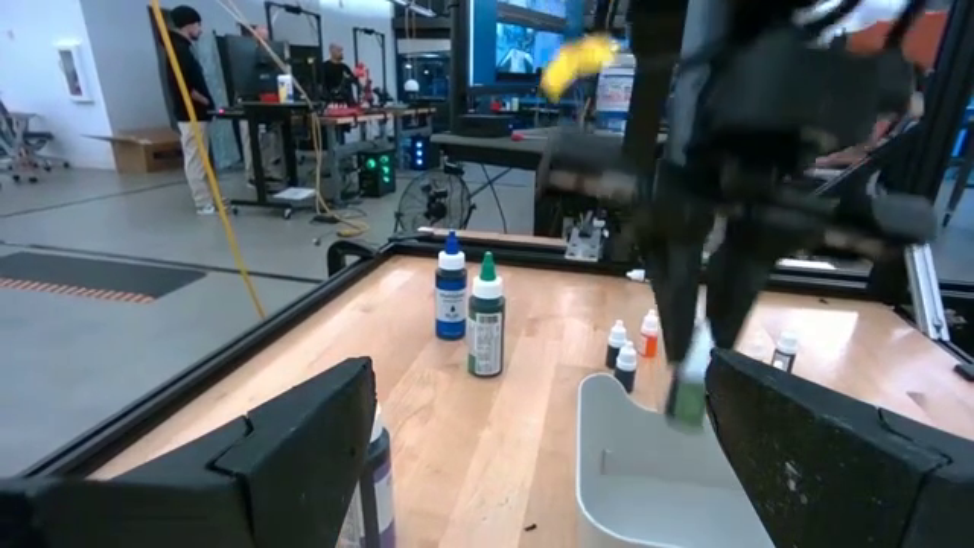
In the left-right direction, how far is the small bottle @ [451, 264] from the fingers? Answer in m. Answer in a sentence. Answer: Centering the tool tip on the small bottle @ [451, 264] calls for a sideways translation of 0.051 m to the left.
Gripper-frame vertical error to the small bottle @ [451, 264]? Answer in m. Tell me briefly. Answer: Go 0.099 m down.
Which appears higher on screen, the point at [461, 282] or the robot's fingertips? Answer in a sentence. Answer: In the image, the point at [461, 282] appears higher than the robot's fingertips.
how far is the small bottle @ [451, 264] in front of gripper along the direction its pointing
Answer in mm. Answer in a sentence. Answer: Along the tool axis, the small bottle @ [451, 264] sits beyond the tool tip by 372 mm.
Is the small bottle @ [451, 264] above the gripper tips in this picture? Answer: Yes.
